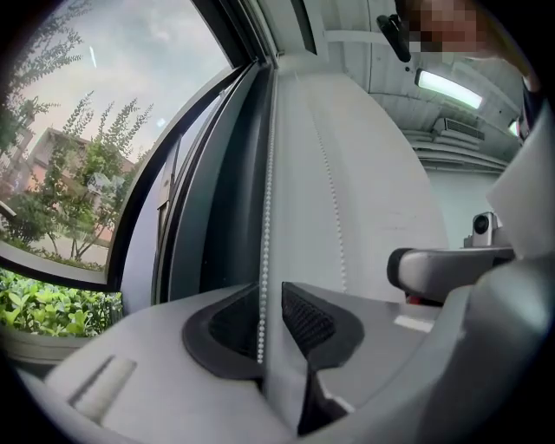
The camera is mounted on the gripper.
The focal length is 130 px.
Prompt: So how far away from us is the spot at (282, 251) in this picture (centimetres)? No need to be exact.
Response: 16 centimetres.

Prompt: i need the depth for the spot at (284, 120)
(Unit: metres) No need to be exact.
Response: Close to 0.24 metres.

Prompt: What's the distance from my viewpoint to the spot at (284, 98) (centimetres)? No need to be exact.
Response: Roughly 28 centimetres.

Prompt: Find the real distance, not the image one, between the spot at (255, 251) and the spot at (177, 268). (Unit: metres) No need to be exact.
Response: Straight line: 0.08 metres.

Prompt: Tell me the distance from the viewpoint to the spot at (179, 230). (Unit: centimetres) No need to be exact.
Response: Around 9 centimetres.

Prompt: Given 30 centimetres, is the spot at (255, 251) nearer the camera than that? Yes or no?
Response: Yes.

